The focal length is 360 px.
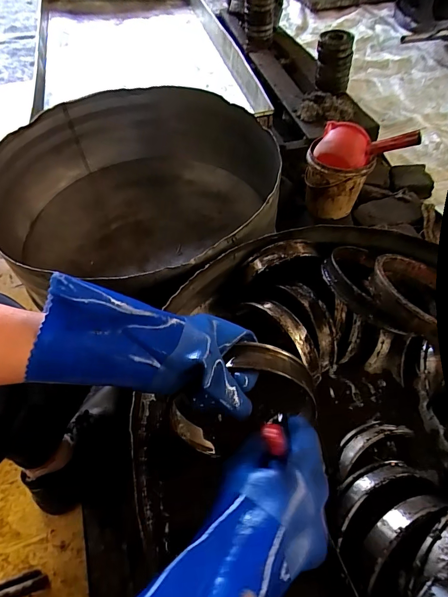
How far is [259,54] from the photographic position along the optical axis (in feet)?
4.866

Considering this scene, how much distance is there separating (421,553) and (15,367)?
0.433m

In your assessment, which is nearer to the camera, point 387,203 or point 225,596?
point 225,596

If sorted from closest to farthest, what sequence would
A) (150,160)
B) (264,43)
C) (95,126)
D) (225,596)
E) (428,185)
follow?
(225,596)
(95,126)
(150,160)
(428,185)
(264,43)

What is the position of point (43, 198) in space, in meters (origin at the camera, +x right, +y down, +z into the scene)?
(-0.441, -0.243, 0.869)

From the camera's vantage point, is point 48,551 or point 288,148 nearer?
point 48,551

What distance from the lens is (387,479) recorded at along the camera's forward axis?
416 mm

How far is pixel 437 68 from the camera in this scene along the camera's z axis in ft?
5.071

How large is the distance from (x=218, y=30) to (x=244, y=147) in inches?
34.24

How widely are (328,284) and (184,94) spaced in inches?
24.71

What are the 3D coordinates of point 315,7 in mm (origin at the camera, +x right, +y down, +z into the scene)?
(487, -1557, 1908)

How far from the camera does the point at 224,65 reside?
1302 mm

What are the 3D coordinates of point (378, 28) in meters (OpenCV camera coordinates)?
(0.747, -1.306, 1.728)

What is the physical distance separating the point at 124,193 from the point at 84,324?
71.6 cm

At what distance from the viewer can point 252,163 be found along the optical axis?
2.970 ft

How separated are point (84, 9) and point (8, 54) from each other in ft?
1.435

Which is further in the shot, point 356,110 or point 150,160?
point 356,110

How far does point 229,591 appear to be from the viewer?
22.8 cm

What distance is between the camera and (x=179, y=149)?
959 mm

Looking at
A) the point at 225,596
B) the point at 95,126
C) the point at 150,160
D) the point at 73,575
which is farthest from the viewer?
the point at 150,160

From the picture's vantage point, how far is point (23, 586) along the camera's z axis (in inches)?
22.26

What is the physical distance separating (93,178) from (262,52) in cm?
101.8

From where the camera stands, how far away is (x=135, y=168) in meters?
0.975
